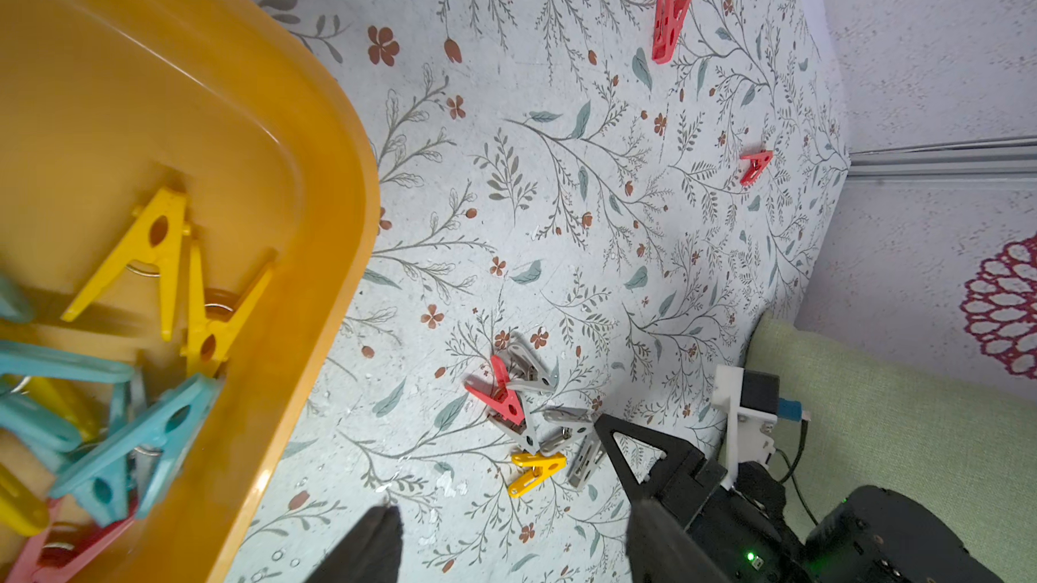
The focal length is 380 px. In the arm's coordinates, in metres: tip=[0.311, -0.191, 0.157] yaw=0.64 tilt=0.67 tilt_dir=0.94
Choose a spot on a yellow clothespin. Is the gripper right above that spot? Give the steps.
Yellow clothespin: at (151, 242)
Going straight down, the gripper lands at: (355, 339)
Error right in the picture ≈ -0.071 m
Error up in the picture ≈ 0.057 m
Picture right, in the arm's axes = (cos(yaw), sin(yaw)) = (cos(0.64), sin(0.64)) = (0.802, 0.597)
Picture up, in the arm's axes = (-sin(yaw), cos(yaw)) = (-0.597, 0.802)
Move = error right × picture right + error up × picture up = -0.071 × (0.802, 0.597) + 0.057 × (-0.597, 0.802) = (-0.091, 0.003) m
Goal = tip + move = (0.311, -0.191) + (-0.091, 0.003) = (0.220, -0.188) m
Distance to move = √((-0.091)² + 0.003²) = 0.091 m
Lined up (within 0.02 m)? 0.091 ≥ 0.02, so no
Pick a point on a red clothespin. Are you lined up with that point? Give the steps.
Red clothespin: at (671, 11)
Going straight down, the gripper lands at: (355, 339)
Error right in the picture ≈ 0.253 m
Error up in the picture ≈ 0.198 m
Picture right, in the arm's axes = (cos(yaw), sin(yaw)) = (cos(0.64), sin(0.64)) = (0.802, 0.597)
Picture up, in the arm's axes = (-sin(yaw), cos(yaw)) = (-0.597, 0.802)
Move = error right × picture right + error up × picture up = 0.253 × (0.802, 0.597) + 0.198 × (-0.597, 0.802) = (0.085, 0.310) m
Goal = tip + move = (0.311, -0.191) + (0.085, 0.310) = (0.396, 0.119) m
Distance to move = √(0.085² + 0.310²) = 0.321 m
Lined up (within 0.02 m)? 0.321 ≥ 0.02, so no
